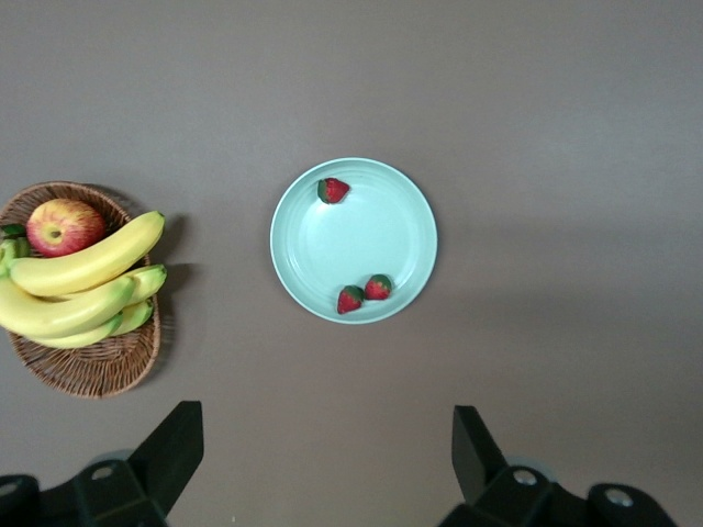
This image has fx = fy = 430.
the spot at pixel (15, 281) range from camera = 47.2 cm.
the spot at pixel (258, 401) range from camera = 57.8 cm.
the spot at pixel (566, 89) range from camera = 48.8 cm.
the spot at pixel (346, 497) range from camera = 59.9 cm.
